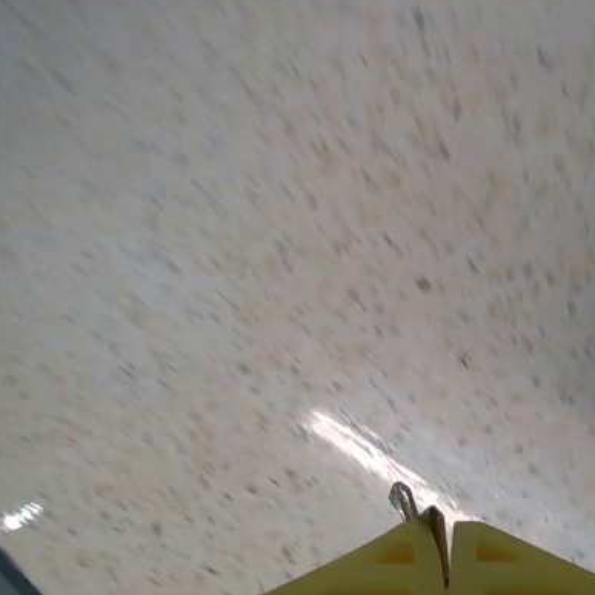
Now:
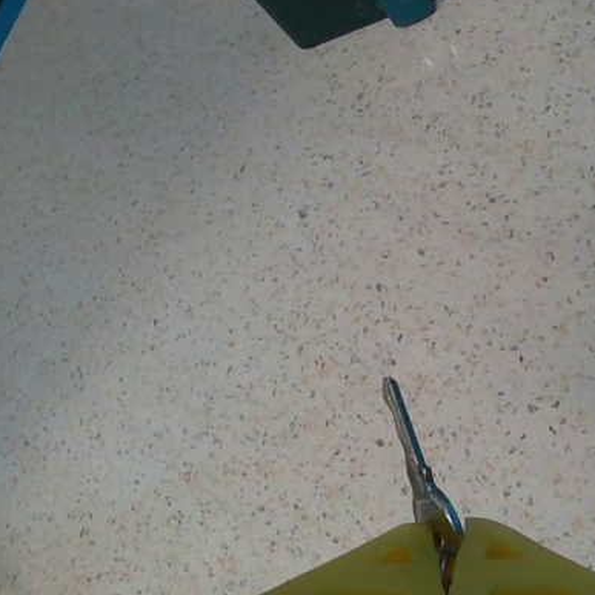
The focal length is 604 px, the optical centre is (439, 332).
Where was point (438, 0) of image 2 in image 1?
out of view
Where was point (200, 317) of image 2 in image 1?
[128, 72]
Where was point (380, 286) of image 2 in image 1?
[421, 17]
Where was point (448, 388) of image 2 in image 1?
[541, 200]
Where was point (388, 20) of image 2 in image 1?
out of view
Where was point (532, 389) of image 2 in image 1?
out of view
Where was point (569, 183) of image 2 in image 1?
out of view
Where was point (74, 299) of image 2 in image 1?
out of view
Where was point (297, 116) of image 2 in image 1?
out of view
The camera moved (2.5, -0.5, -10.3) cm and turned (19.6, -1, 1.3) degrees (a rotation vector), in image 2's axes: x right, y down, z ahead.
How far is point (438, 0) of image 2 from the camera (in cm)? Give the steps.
Match in image 1: out of view, so can't triangulate
Depth: about 32.7 cm
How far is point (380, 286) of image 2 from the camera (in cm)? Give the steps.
Match in image 1: (421, 17)
Lens distortion: small
Without the rotation = (421, 17) rotated by (-19.6, 1, -1.3) degrees = (429, 248)
Shift in x = 429 - 380 = 49 px
Pixels from centre = 429 - 439 = -10 px
Depth = (focal length * move right - pixels from centre * move ahead) / shift = (604 * 2.5 - (-10) * (-10.3)) / 49 = (1510 - 103) / 49 = 1407 / 49 = 28.7 cm
